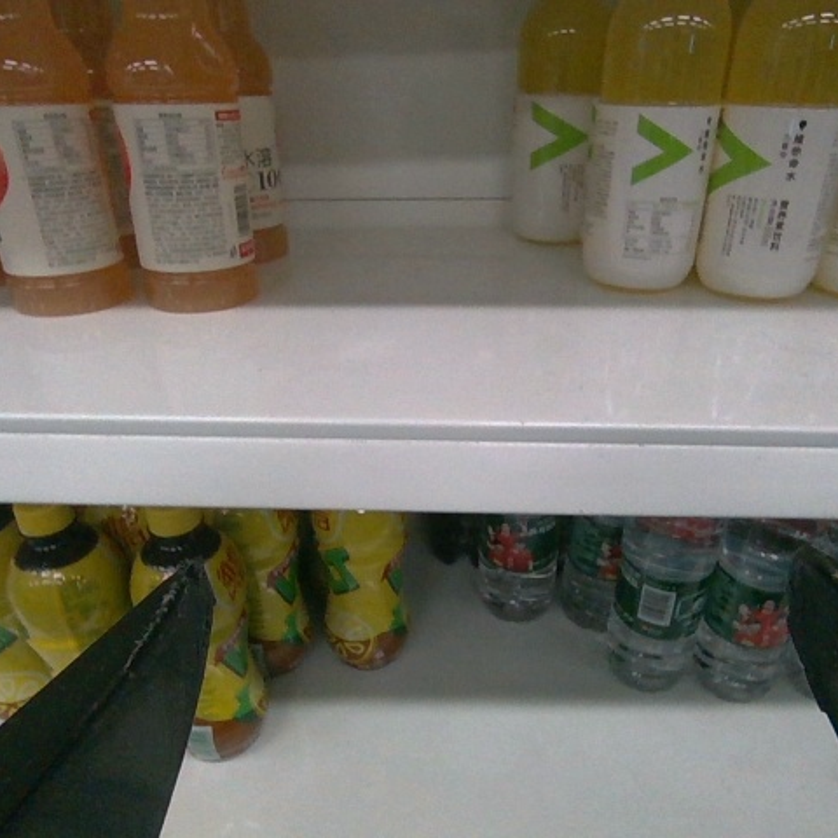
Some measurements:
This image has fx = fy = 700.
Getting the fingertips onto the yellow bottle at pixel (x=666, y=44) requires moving 4.5 in right, 2.4 in up and 13.0 in forward.
